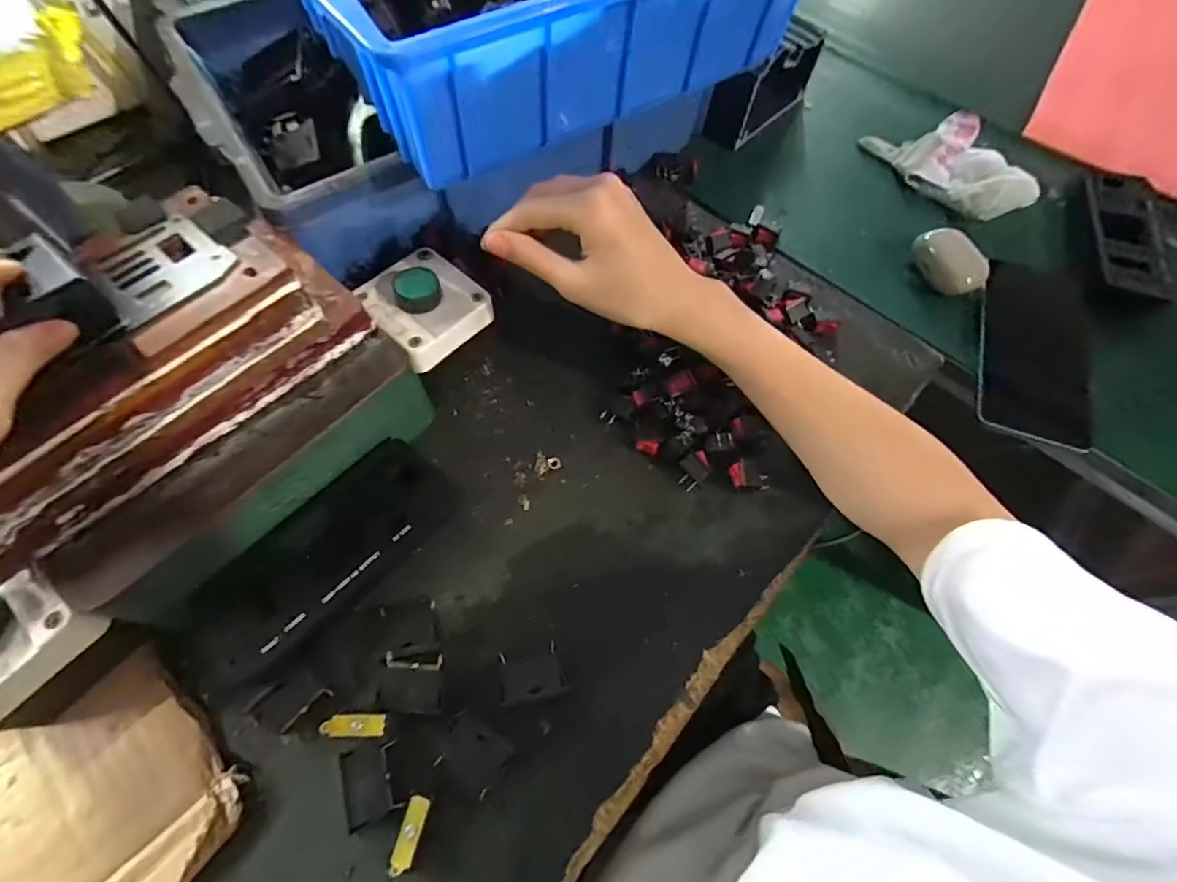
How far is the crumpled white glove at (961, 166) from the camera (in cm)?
46.7
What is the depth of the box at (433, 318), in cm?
33.2
